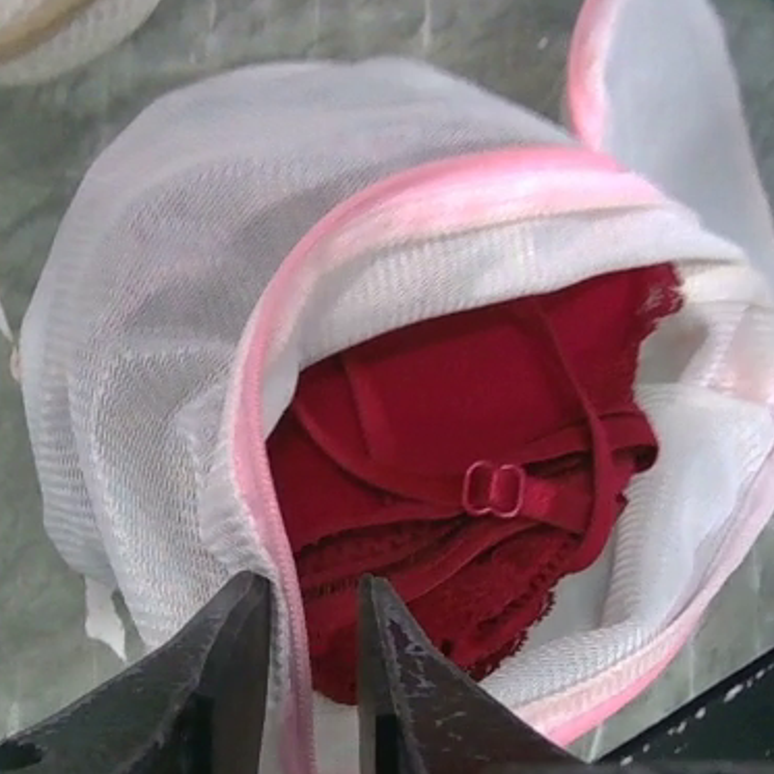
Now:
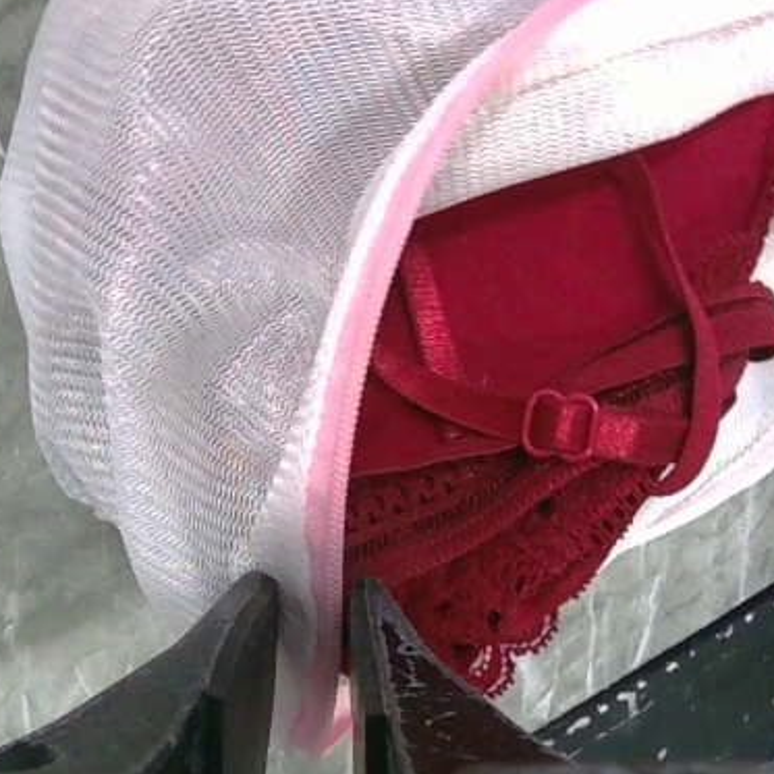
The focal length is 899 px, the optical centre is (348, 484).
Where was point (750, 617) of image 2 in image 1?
[701, 713]
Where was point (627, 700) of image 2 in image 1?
out of view
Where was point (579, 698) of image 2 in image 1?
out of view
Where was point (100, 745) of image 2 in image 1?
on the gripper
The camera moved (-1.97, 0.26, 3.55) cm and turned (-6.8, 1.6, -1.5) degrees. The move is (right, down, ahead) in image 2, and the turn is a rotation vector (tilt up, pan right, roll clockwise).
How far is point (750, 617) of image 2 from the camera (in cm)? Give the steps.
In image 1: (701, 713)
Lens distortion: small
Corrected for the turn = (701, 713) rotated by (6.8, -1.6, 1.5) degrees = (660, 609)
Shift in x = 660 - 750 = -90 px
Pixels from centre = 660 - 348 = 312 px
Depth = (focal length * move right - pixels from centre * move ahead) / shift = (899 * (-1.97) - 312 * 3.55) / (-90) = (-1771.03 - 1107.6) / (-90) = -2878.63 / (-90) = 32.0 cm
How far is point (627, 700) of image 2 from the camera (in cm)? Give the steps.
In image 1: out of view, so can't triangulate
Estimated depth ≈ 29.2 cm
